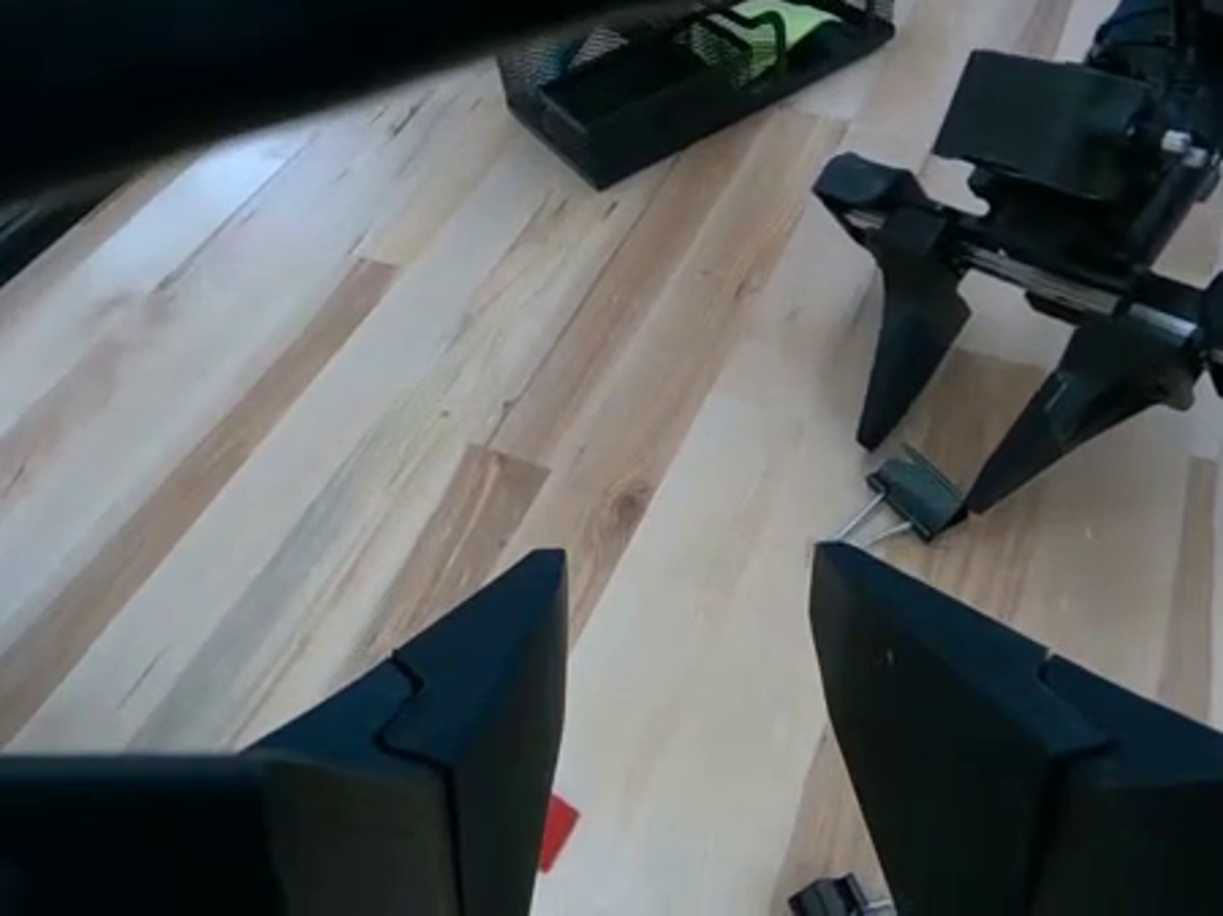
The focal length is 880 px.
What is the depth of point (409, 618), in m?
0.328
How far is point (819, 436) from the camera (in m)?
0.353
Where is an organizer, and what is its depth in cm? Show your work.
Pixel: (623, 88)
Endpoints: (525, 125), (893, 28)
Size in the image = √((893 − 525)² + (125 − 28)²) = 381 px
Physical size ≈ 22.4 cm
Depth = focal length × physical size / size in the image = 880 × 22.4 / 381 = 51.7 cm
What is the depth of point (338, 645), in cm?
32.5
